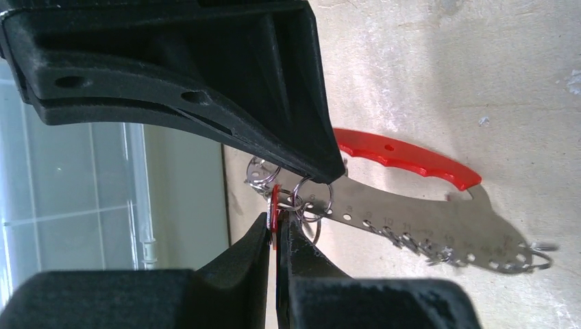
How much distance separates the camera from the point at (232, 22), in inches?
Depth: 4.1 inches.
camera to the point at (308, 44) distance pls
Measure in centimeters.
12.6 centimeters or so.
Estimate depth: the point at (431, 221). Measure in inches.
Its depth is about 6.6 inches.
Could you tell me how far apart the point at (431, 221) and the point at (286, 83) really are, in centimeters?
That's roughly 11.4 centimeters.
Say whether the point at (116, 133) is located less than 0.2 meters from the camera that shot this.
no
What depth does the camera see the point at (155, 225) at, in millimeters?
The camera is 285 millimeters from the point at (155, 225).
